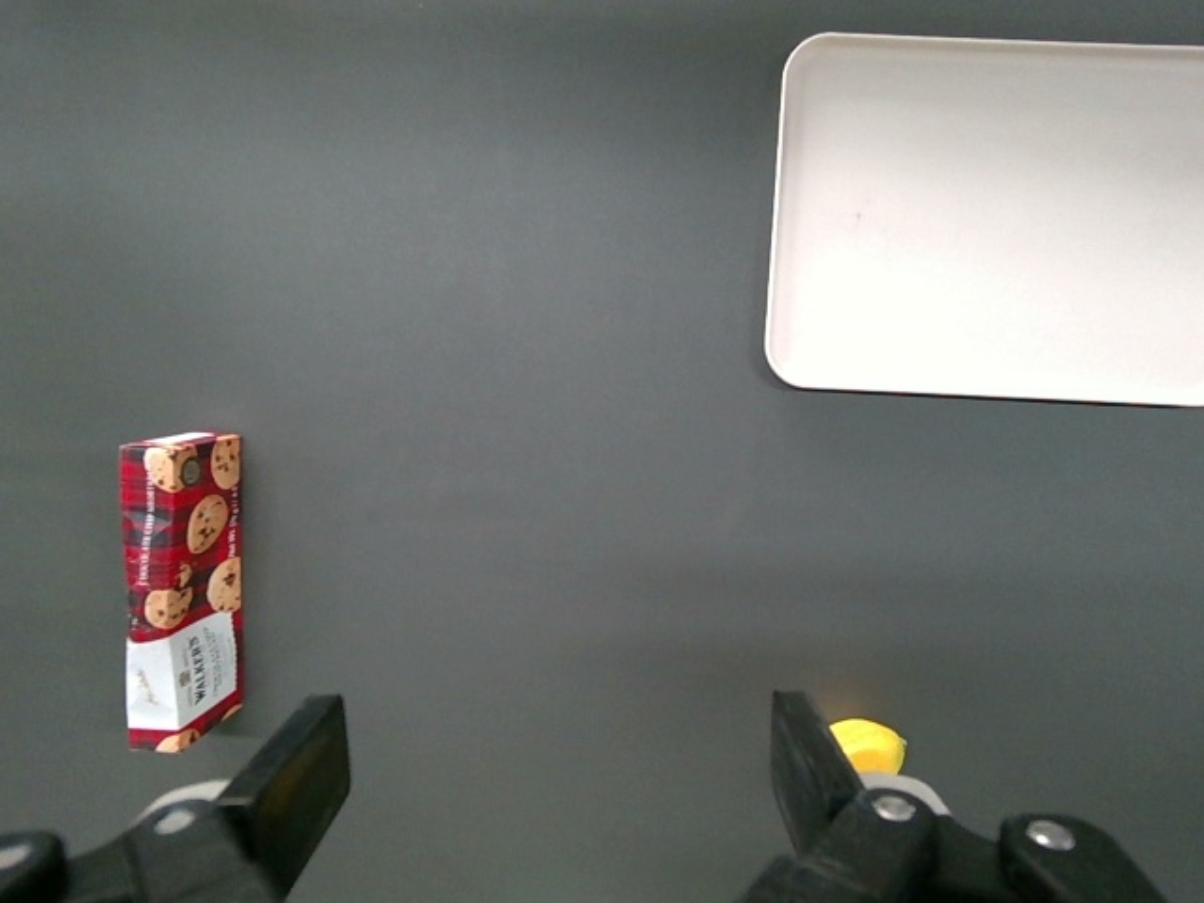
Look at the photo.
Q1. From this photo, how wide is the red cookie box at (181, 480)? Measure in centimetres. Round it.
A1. 8 centimetres

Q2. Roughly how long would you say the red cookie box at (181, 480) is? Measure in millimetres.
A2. 229 millimetres

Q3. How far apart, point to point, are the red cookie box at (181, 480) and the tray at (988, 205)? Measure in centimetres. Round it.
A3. 63 centimetres

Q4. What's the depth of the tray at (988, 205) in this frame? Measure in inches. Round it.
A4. 22 inches

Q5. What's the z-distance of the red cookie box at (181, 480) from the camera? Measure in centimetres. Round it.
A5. 52 centimetres

